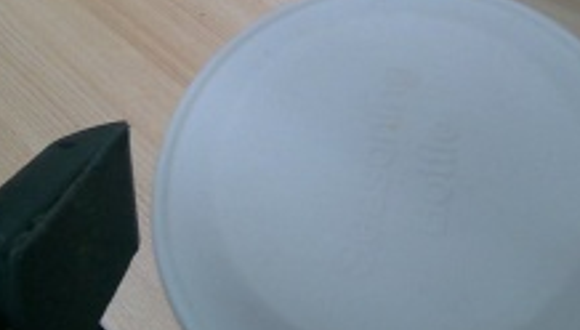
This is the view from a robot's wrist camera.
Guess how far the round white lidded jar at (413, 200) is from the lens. About 2.6 inches
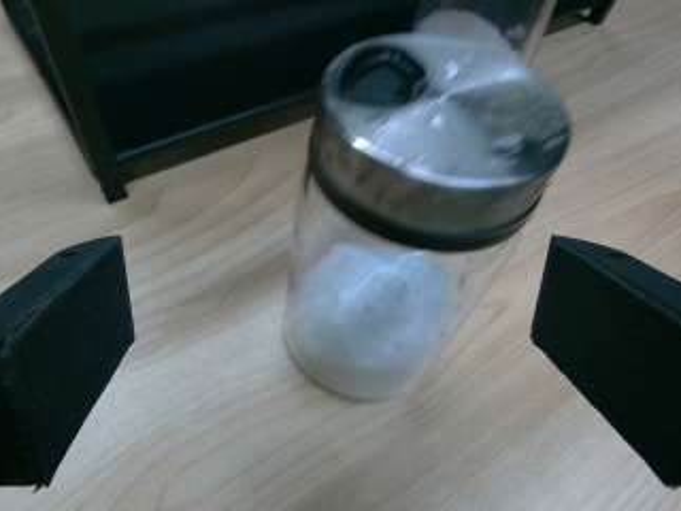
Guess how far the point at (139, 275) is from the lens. About 7.3 inches
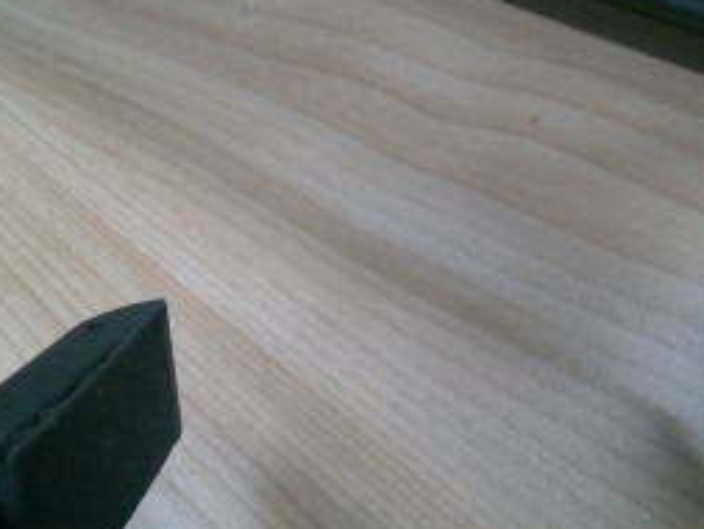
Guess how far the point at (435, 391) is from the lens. About 5.0 inches
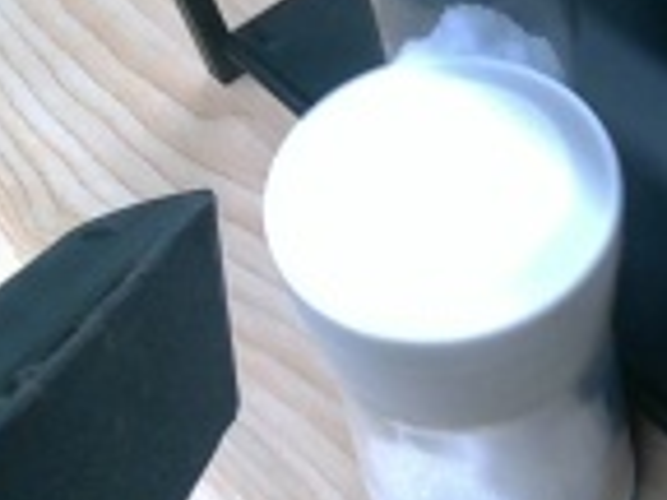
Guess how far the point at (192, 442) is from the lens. About 3.7 inches
